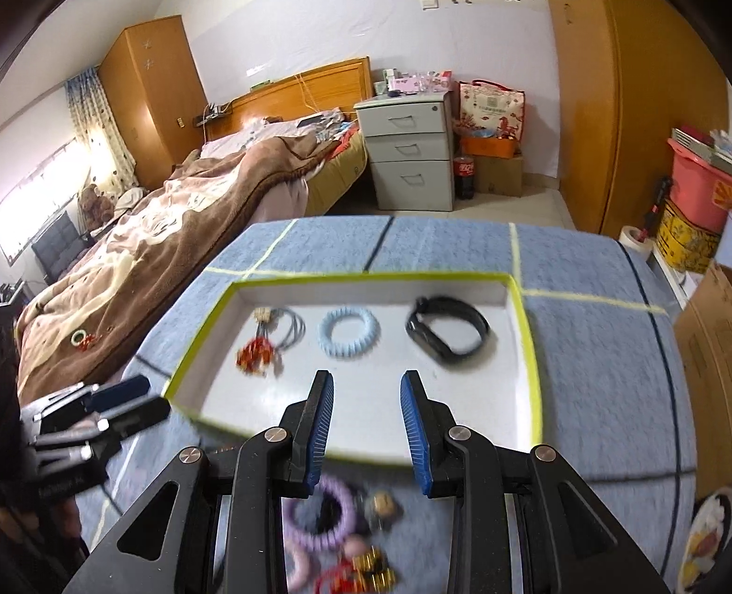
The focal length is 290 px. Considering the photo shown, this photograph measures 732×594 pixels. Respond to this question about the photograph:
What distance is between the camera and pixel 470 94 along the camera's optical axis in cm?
111.7

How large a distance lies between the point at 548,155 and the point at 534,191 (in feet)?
0.812

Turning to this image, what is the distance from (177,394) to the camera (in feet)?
0.667

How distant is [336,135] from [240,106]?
103.7 cm

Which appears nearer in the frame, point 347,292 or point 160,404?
point 160,404

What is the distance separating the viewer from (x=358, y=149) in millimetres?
1201

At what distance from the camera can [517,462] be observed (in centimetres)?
6.4

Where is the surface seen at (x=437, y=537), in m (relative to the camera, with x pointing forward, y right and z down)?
(0.120, 0.042, 0.140)

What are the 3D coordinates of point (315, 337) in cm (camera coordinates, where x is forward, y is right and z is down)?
(25.1, -4.5, 3.6)

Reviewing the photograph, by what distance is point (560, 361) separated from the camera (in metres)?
0.183

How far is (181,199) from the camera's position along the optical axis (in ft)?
3.410

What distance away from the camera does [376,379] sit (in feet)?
0.685

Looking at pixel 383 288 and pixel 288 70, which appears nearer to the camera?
pixel 383 288

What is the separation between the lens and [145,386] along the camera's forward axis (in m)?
0.167

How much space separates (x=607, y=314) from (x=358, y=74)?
1.681 metres

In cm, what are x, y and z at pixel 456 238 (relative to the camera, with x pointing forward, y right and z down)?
(31.3, 10.2, -6.7)

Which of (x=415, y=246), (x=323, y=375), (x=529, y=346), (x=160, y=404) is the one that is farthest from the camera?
(x=415, y=246)

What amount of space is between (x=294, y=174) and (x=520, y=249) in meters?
0.843

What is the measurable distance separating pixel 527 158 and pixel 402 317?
1.651 m

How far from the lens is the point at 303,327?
0.858 ft

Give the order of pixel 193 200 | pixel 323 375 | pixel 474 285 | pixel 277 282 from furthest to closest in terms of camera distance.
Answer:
pixel 193 200
pixel 277 282
pixel 474 285
pixel 323 375

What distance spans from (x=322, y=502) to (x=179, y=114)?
254.7 centimetres

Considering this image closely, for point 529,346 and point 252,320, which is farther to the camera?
point 252,320
